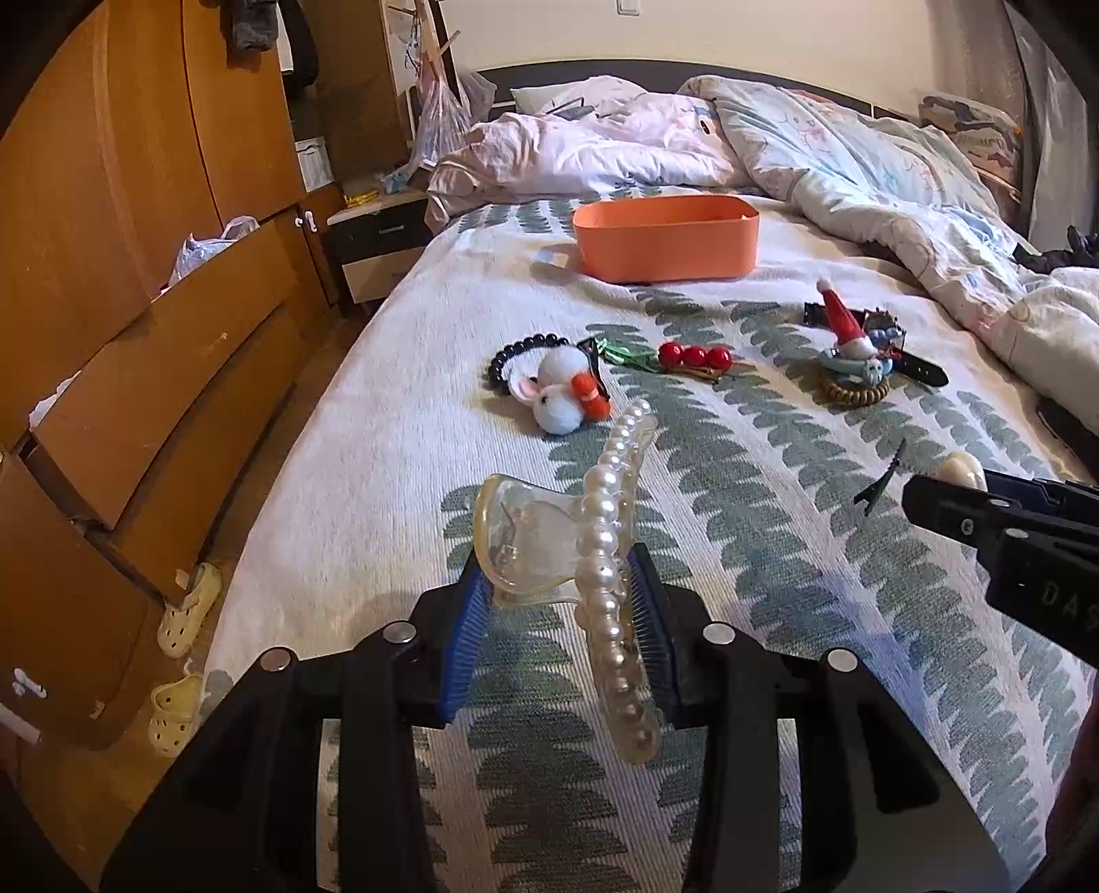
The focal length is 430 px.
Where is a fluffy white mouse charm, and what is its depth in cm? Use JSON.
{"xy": [567, 398], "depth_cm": 24.1}
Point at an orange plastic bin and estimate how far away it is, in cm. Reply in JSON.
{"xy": [665, 237], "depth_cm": 36.0}
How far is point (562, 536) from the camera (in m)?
0.12
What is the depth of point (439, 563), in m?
0.19
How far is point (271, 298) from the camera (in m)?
0.84
